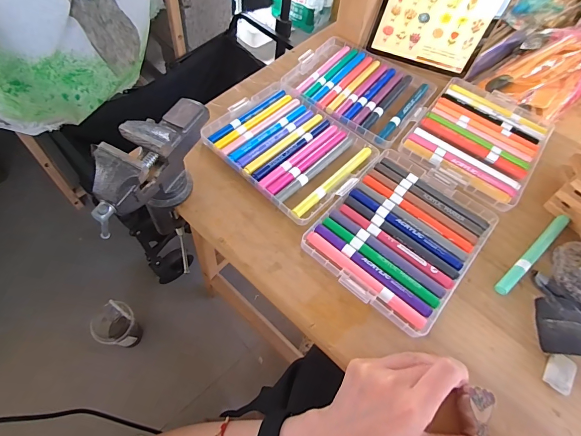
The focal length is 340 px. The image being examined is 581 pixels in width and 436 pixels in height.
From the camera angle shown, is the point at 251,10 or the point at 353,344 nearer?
the point at 353,344

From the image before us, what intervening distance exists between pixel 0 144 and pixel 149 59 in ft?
2.036

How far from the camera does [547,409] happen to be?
0.327 m

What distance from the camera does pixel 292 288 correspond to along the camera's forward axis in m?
0.348

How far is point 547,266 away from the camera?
0.396 meters

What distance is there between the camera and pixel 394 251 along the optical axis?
0.374 m

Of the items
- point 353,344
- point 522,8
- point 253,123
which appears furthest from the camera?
point 522,8

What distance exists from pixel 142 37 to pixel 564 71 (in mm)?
1281

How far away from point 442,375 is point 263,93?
0.386 m

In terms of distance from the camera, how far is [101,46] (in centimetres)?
69.5

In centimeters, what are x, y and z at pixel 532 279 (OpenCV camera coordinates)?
(25.2, 6.5, 38.7)

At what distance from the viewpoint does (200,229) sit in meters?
0.369

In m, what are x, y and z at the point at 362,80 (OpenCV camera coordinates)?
(0.101, -0.199, 0.506)

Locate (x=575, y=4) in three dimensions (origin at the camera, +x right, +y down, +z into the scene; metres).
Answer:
(1.120, -0.851, 1.485)

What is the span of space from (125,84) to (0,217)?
0.586 meters

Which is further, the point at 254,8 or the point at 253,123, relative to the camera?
the point at 254,8

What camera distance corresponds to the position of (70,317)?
887mm

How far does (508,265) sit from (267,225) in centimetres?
26.1

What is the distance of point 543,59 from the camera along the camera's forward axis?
1.217 metres

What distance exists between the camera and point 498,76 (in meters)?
1.180

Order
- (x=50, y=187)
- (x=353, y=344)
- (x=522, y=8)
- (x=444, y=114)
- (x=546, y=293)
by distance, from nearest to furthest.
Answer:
(x=353, y=344) < (x=546, y=293) < (x=444, y=114) < (x=50, y=187) < (x=522, y=8)

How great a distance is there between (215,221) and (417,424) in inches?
10.17
